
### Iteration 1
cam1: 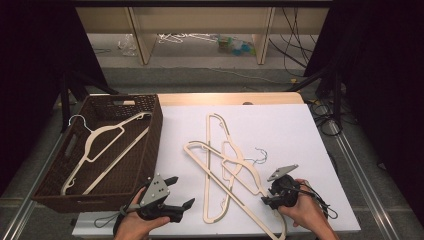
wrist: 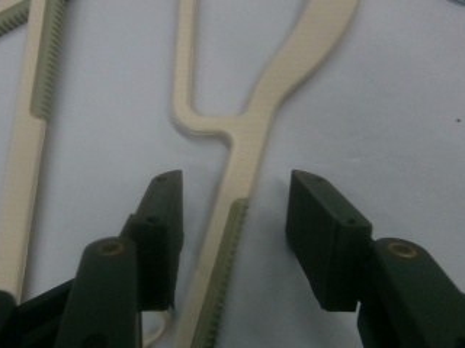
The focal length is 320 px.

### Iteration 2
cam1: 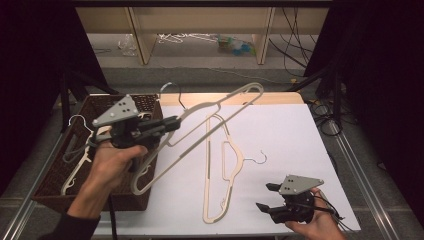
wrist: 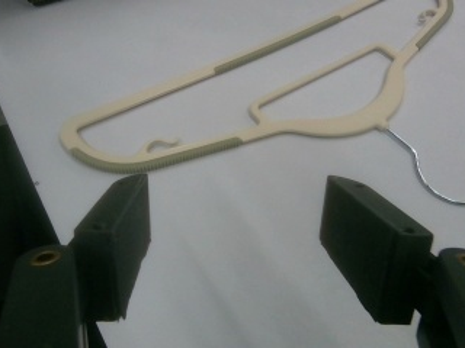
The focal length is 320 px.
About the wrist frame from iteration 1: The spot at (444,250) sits 0.114m from the camera.
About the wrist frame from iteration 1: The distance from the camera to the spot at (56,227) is 0.110m.
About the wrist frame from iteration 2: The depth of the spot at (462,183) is 0.232m.
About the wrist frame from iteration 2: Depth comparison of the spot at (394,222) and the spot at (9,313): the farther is the spot at (394,222).
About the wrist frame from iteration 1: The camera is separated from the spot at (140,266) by 0.068m.
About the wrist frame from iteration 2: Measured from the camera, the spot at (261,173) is 0.222m away.
